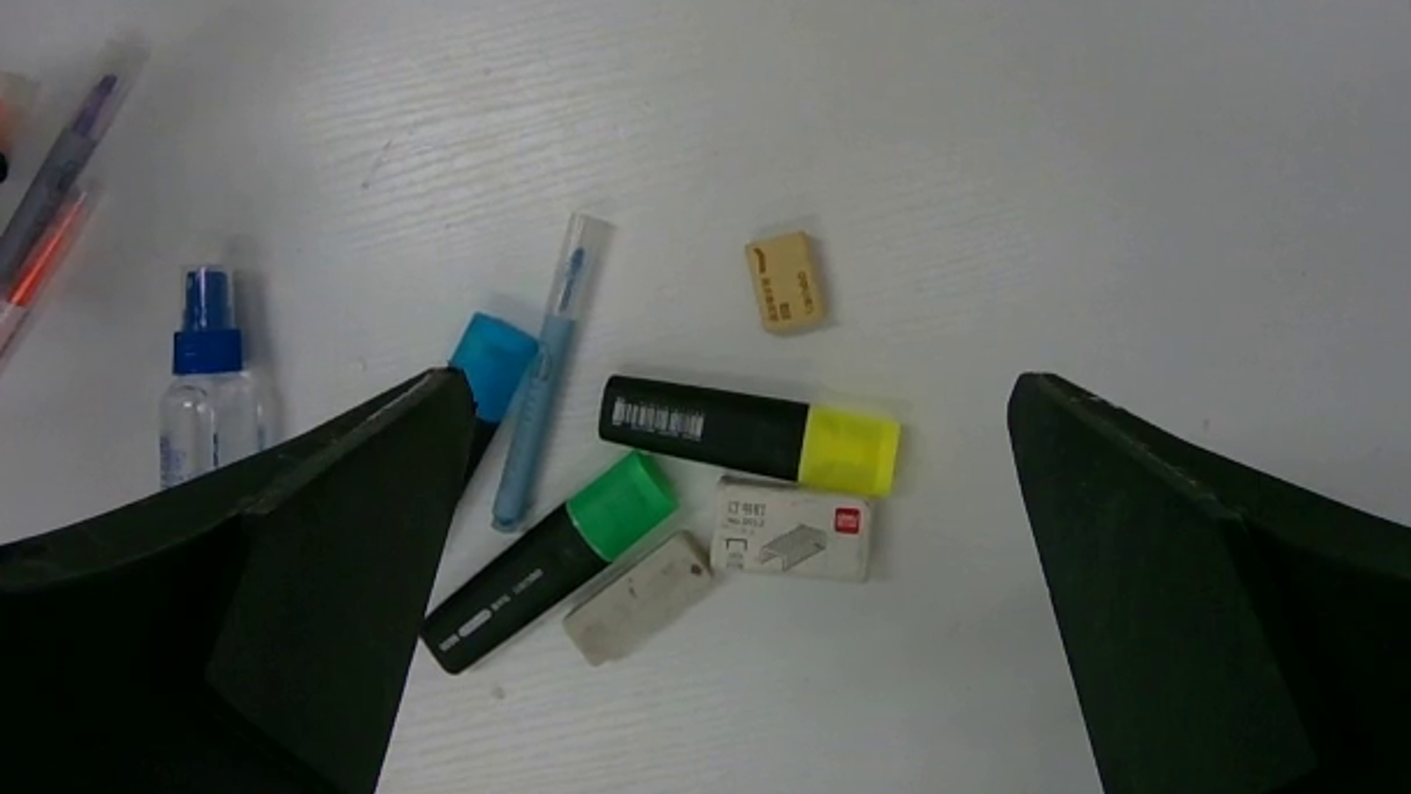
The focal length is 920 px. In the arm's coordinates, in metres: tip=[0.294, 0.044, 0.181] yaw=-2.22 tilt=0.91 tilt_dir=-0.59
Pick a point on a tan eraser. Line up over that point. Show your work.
Tan eraser: at (785, 279)
Where the gripper would land: (783, 349)
Gap right in the picture ≈ 0.001 m
Gap up in the picture ≈ 0.025 m
Picture right, in the arm's axes = (cos(yaw), sin(yaw)) = (cos(-2.22), sin(-2.22)) = (-0.605, -0.797)
Picture up, in the arm's axes = (-sin(yaw), cos(yaw)) = (0.797, -0.605)
Move = gap right · picture right + gap up · picture up = 0.001 · (-0.605, -0.797) + 0.025 · (0.797, -0.605) = (0.019, -0.016) m
Goal = tip + move = (0.294, 0.044) + (0.019, -0.016) = (0.313, 0.028) m
Length of the move = √(0.019² + (-0.016)²) = 0.025 m
Lined up before moving (within 0.02 m)? 0.025 ≥ 0.02, so no
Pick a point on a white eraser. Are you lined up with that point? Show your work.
White eraser: at (646, 597)
Where the gripper would land: (783, 349)
Gap right in the picture ≈ -0.049 m
Gap up in the picture ≈ -0.086 m
Picture right, in the arm's axes = (cos(yaw), sin(yaw)) = (cos(-2.22), sin(-2.22)) = (-0.605, -0.797)
Picture up, in the arm's axes = (-sin(yaw), cos(yaw)) = (0.797, -0.605)
Move = gap right · picture right + gap up · picture up = -0.049 · (-0.605, -0.797) + (-0.086) · (0.797, -0.605) = (-0.039, 0.091) m
Goal = tip + move = (0.294, 0.044) + (-0.039, 0.091) = (0.255, 0.135) m
Length of the move = √((-0.039)² + 0.091²) = 0.099 m
Lined up (within 0.02 m)? 0.099 ≥ 0.02, so no
